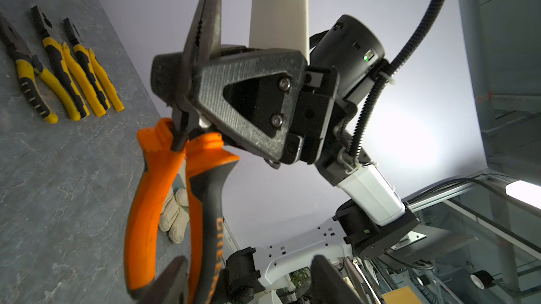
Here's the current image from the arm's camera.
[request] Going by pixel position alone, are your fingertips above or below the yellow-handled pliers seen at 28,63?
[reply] below
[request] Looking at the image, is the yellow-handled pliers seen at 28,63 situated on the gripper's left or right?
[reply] left
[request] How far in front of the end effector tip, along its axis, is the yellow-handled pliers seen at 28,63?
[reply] 24.0 centimeters
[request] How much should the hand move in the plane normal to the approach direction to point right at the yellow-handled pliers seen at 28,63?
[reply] 29.5 centimeters left, 5.6 centimeters up
